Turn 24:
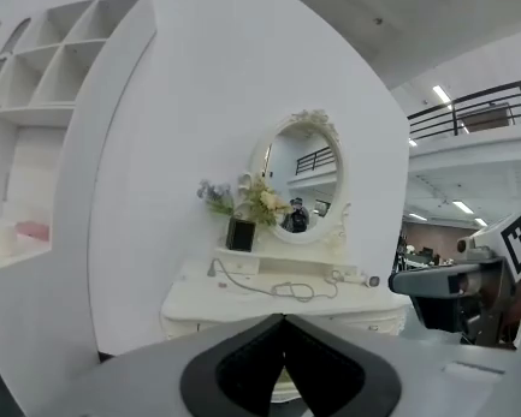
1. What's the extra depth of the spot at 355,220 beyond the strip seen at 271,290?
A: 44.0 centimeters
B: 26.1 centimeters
A: 44.0 centimeters
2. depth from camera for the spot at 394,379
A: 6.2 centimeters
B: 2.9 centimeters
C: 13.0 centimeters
B: 2.9 centimeters
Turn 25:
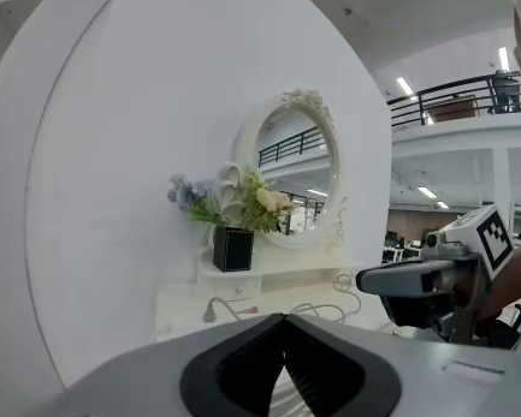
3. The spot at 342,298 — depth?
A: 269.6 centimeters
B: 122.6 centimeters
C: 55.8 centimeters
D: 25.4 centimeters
C: 55.8 centimeters
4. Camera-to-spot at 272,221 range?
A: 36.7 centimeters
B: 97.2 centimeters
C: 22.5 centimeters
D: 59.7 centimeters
D: 59.7 centimeters
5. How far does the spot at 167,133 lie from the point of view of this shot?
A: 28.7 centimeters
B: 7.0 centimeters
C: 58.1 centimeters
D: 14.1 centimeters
C: 58.1 centimeters
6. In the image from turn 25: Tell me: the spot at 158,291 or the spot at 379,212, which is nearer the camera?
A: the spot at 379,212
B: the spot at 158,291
B: the spot at 158,291
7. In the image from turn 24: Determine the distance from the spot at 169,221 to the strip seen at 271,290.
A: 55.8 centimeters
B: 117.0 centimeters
A: 55.8 centimeters
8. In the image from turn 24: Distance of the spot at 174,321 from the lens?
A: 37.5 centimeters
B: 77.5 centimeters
A: 37.5 centimeters
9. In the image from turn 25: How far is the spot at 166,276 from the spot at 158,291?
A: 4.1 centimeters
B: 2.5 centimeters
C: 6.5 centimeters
C: 6.5 centimeters
